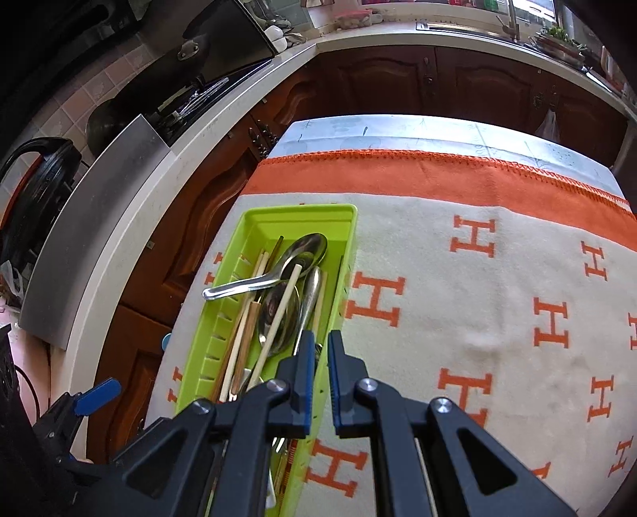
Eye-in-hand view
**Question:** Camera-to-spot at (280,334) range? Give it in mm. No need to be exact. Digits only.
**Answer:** 196

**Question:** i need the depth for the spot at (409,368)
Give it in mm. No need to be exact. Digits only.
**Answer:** 169

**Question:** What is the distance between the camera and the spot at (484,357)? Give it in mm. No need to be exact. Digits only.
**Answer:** 152

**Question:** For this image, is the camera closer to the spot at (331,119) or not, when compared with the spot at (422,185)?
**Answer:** no

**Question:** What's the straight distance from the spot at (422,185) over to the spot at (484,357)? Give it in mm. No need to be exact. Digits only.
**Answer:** 190

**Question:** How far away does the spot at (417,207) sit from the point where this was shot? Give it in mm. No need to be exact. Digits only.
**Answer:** 233

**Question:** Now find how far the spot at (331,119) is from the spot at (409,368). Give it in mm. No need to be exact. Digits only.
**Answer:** 414

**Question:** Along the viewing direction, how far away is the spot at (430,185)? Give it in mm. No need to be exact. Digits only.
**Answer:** 241

